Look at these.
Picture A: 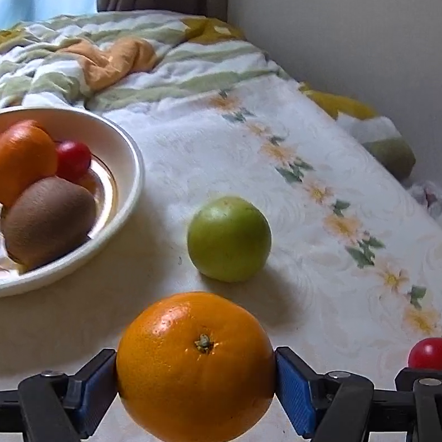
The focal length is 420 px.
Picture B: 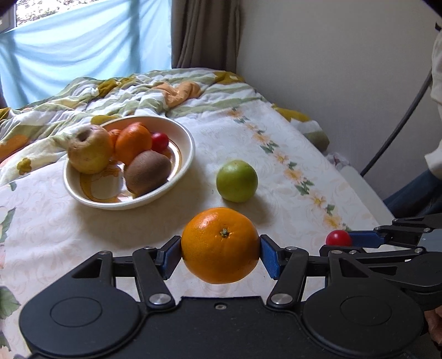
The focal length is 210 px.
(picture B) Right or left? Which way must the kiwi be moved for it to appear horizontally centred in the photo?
right
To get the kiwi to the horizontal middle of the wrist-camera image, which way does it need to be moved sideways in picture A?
right
